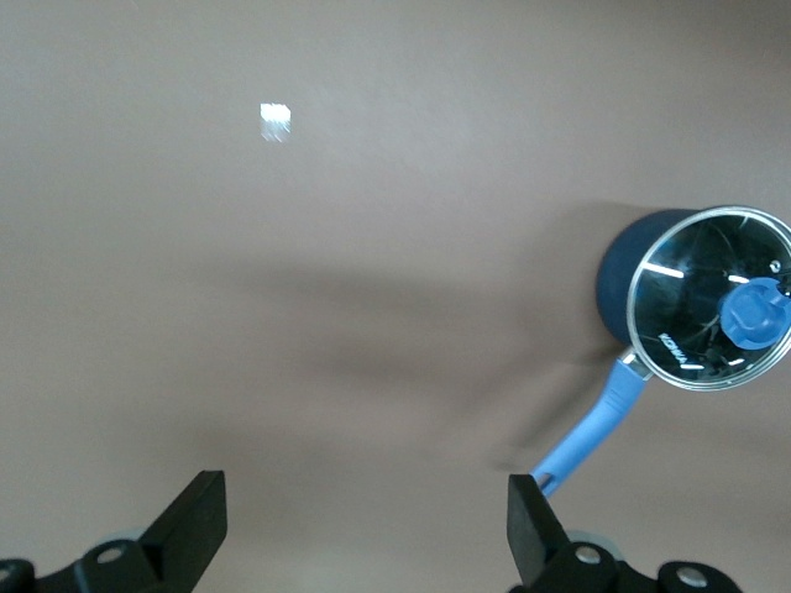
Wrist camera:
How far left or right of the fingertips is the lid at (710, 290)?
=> right by 28.2cm
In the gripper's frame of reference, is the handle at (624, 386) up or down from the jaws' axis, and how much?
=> down by 4.4cm
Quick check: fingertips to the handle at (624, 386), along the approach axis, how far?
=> 29.0cm
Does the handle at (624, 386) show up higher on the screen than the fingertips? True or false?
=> true
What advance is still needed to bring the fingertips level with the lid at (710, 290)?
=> 25.8cm
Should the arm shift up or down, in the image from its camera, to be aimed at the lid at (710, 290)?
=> up
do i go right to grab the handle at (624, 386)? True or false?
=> true
